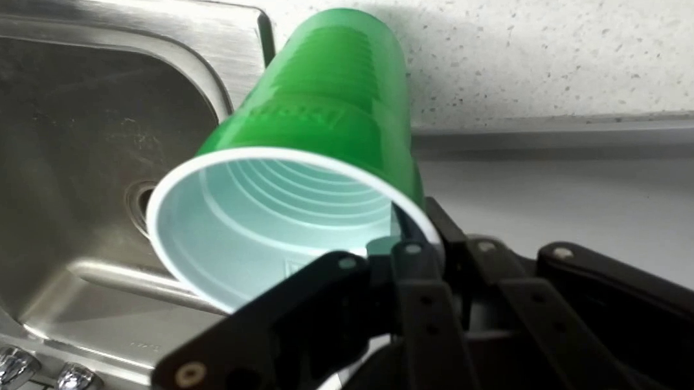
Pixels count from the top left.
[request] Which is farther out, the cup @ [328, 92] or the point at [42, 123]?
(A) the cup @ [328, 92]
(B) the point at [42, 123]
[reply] B
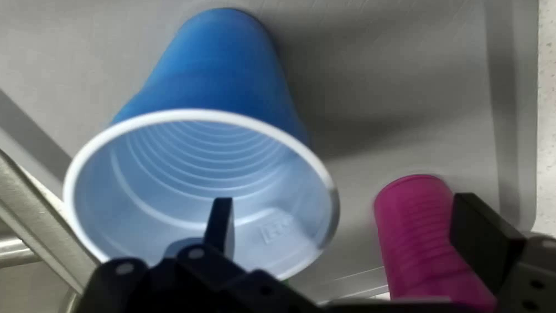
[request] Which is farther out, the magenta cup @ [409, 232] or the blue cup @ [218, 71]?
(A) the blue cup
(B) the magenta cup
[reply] B
